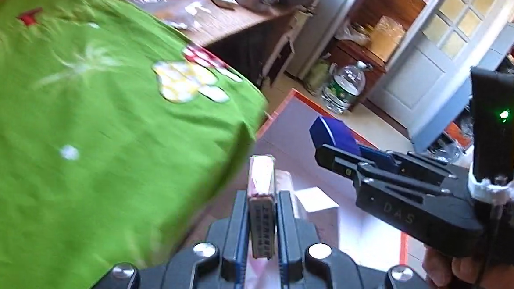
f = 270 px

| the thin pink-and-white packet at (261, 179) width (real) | 0.4 inches |
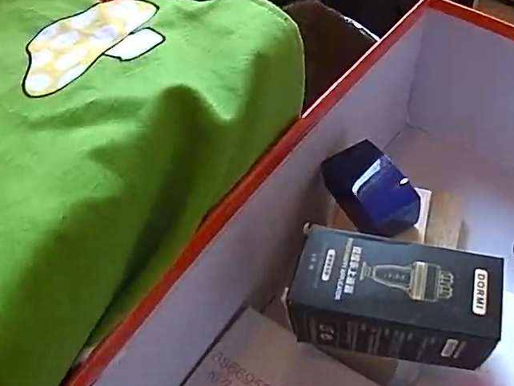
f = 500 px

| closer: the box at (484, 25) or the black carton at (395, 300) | The black carton |
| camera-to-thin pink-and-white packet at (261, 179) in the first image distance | 4.2 inches |
